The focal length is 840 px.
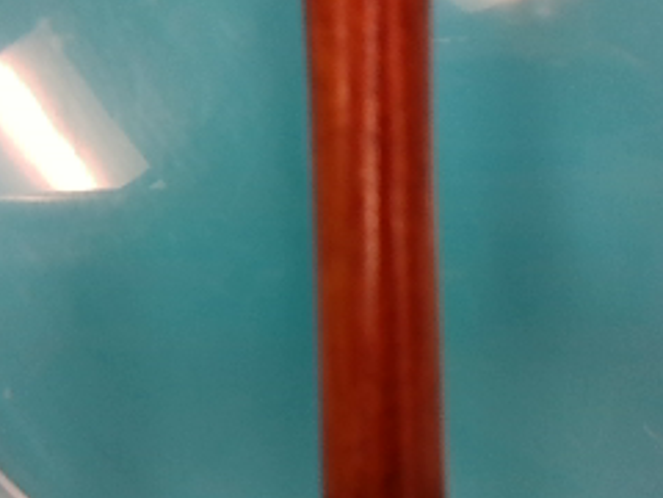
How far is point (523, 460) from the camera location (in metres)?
0.107

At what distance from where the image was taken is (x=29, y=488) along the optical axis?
10.5cm

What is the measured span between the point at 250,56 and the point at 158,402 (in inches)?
1.73

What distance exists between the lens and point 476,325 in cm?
10.4

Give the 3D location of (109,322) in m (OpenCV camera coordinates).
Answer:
(-0.027, 0.009, 0.104)

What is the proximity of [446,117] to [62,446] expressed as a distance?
6.2cm

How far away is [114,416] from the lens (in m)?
0.105

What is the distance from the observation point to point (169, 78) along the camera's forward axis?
9.9cm

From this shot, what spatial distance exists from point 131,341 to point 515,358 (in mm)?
47

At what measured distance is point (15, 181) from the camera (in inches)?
3.95

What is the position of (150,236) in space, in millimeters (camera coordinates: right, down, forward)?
(-22, -2, 102)

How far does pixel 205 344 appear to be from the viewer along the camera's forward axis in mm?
104

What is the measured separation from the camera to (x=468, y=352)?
105 millimetres

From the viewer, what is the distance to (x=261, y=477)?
107 mm

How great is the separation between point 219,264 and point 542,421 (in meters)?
0.045

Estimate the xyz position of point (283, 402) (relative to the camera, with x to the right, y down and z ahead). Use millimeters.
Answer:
(-6, 19, 105)

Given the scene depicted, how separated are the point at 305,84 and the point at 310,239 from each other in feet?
0.060

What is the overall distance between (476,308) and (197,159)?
38 mm
